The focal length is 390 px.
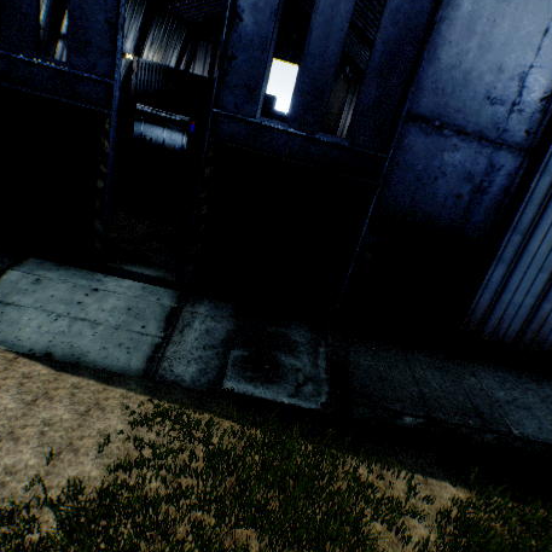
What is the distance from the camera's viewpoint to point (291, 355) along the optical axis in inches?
397

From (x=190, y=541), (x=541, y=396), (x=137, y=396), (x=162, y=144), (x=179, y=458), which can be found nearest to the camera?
(x=190, y=541)

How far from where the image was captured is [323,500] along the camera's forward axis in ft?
23.5

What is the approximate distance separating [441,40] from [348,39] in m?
37.0

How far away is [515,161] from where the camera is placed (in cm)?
969

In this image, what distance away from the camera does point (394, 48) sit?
8697 millimetres

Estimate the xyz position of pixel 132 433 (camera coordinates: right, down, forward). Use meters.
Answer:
(-2.70, 2.96, 7.56)

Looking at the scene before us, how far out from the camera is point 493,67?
8855mm

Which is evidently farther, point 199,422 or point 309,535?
point 199,422

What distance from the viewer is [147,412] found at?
26.5ft

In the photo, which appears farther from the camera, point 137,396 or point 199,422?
point 137,396

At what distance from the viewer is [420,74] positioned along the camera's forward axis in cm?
901

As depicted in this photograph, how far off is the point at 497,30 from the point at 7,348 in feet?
43.2

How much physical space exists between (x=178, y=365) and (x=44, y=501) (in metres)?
3.72

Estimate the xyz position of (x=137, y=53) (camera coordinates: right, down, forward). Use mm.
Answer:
(-12642, -20461, 35342)

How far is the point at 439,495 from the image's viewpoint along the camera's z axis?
7.83m

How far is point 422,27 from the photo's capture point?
27.9ft

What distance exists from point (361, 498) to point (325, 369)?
333cm

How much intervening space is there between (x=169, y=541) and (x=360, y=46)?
43.4 m

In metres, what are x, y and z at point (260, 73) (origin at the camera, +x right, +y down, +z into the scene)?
(-0.35, -4.85, 9.07)

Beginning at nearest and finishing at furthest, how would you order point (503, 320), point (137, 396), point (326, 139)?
1. point (137, 396)
2. point (326, 139)
3. point (503, 320)

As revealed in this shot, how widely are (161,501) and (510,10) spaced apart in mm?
12167

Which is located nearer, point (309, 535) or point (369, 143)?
point (309, 535)
